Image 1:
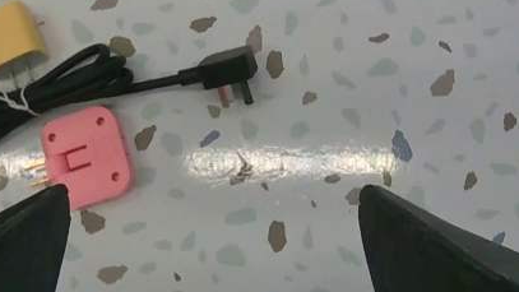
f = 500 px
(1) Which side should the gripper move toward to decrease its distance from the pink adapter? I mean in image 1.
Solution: left
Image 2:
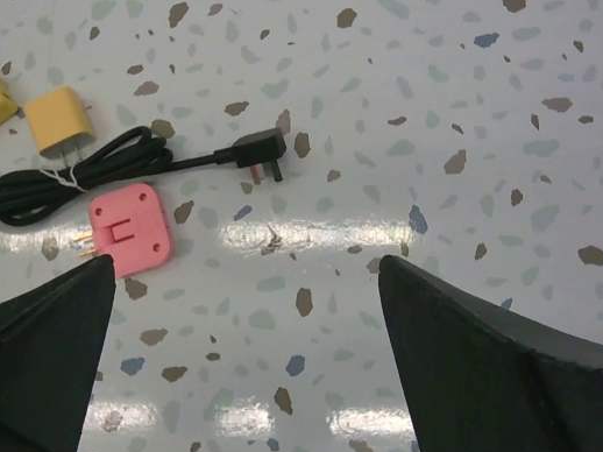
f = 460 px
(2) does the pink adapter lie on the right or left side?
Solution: left
